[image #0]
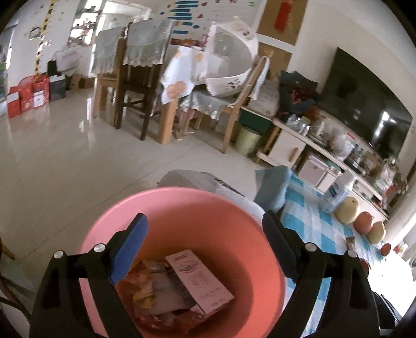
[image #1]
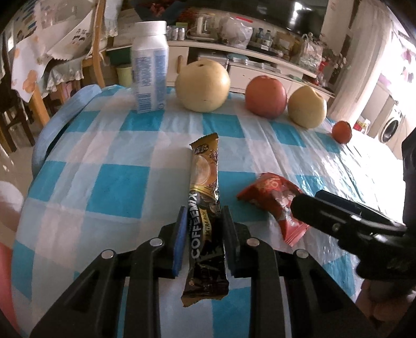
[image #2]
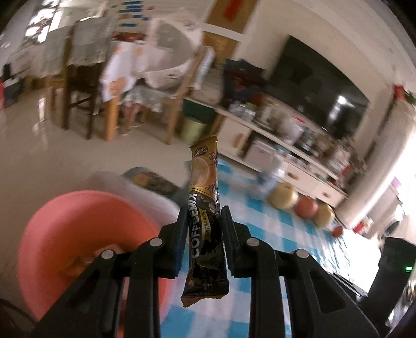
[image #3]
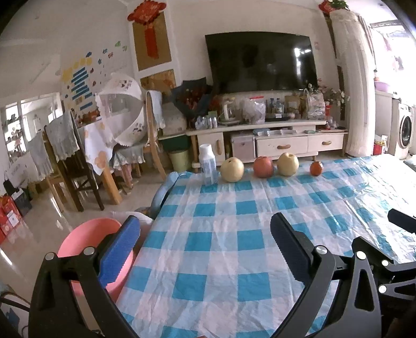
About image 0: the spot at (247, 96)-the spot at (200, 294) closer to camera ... the spot at (200, 294)
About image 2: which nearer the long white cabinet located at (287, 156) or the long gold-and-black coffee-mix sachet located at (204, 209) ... the long gold-and-black coffee-mix sachet
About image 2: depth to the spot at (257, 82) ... 1259 millimetres
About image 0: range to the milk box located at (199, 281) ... 211 millimetres
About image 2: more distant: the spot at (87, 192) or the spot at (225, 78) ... the spot at (225, 78)
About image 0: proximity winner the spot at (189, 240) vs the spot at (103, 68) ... the spot at (189, 240)
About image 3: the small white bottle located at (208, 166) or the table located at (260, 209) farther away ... the small white bottle
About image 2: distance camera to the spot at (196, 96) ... 1400 millimetres
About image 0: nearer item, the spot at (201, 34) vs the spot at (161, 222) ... the spot at (161, 222)
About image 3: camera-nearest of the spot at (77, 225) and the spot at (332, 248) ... the spot at (332, 248)
